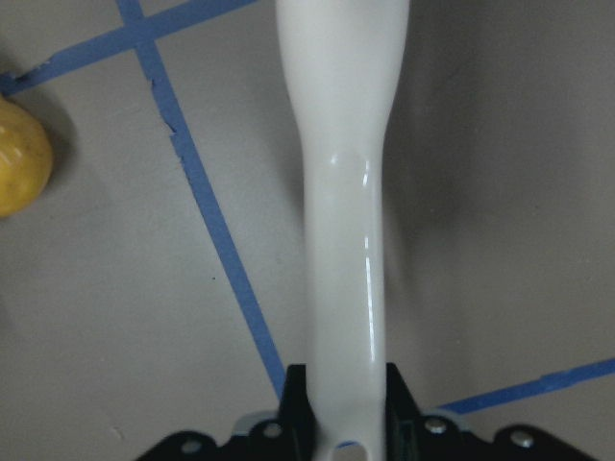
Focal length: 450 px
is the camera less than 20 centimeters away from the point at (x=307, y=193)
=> yes
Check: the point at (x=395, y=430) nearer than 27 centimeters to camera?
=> yes
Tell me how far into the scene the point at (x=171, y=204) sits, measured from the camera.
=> approximately 22.0 centimeters
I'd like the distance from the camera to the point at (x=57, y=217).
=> approximately 22.3 centimeters
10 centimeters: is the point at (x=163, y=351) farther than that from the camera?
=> yes
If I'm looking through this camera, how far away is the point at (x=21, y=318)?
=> approximately 23.9 centimeters
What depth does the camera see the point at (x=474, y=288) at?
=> approximately 23.0 centimeters
